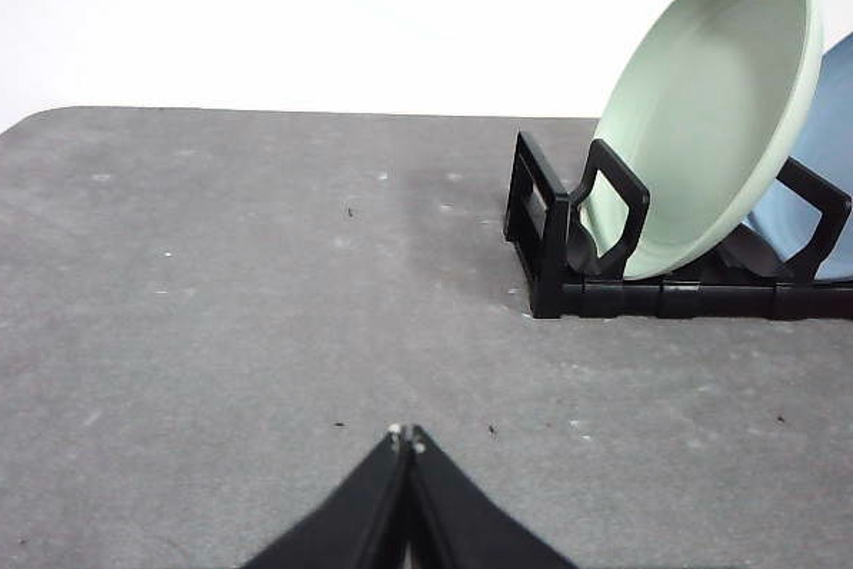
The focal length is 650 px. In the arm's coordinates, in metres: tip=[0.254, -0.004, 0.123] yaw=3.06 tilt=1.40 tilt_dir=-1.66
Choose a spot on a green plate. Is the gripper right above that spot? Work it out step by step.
Green plate: pixel (709, 115)
Going straight down, the gripper lands: below the picture
Offset right in the picture ≈ 0.188 m
Offset up in the picture ≈ 0.312 m
Picture right, in the arm's axes = (cos(yaw), sin(yaw)) = (cos(3.06), sin(3.06)) = (-0.997, 0.082)
Picture up, in the arm's axes = (-sin(yaw), cos(yaw)) = (-0.082, -0.997)
Move = offset right * picture right + offset up * picture up = 0.188 * (-0.997, 0.082) + 0.312 * (-0.082, -0.997) = (-0.213, -0.296) m
Goal = tip + move = (0.254, -0.004) + (-0.213, -0.296) = (0.041, -0.300) m
Distance to move = sqrt((-0.213)^2 + (-0.296)^2) = 0.365 m
Lined up (within 0.02 m)? 0.365 >= 0.02, so no
